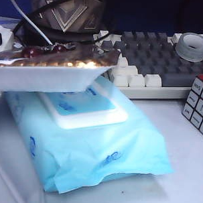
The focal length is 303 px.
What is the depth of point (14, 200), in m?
0.253
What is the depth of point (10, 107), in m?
0.324
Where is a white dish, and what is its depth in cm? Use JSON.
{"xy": [23, 68], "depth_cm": 20.5}
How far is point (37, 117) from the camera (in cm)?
27.3
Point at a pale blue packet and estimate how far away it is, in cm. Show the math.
Location: (87, 133)
Opposite edges: (25, 145), (150, 121)
Apparent size = √((150 − 25)² + (145 − 121)²) = 127 px
True size ≈ 11.7 cm
Distance from the camera = focal length × true size / apparent size = 303 × 11.7 / 127 = 27.9 cm
